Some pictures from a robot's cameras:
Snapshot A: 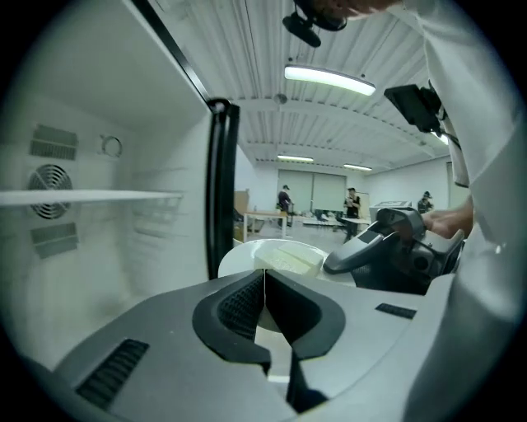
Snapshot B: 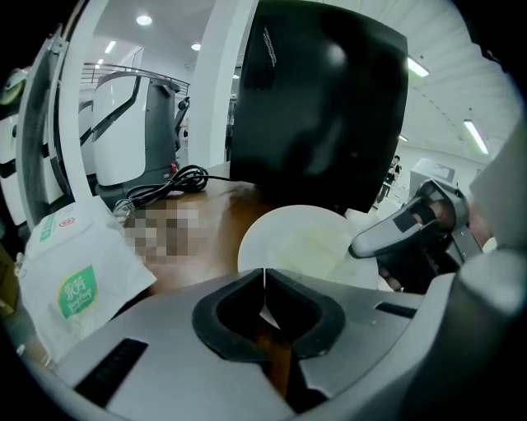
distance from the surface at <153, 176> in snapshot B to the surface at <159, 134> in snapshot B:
0.48 m
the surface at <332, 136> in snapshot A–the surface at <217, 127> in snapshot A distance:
5.54 m
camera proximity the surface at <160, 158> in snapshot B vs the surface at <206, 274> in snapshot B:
The surface at <206, 274> in snapshot B
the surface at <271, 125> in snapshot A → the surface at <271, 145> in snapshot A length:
1.61 m
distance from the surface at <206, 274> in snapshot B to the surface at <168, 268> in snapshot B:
0.08 m
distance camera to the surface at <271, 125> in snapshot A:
4.00 m
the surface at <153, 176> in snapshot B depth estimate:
1.11 m
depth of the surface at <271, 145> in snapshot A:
5.60 m
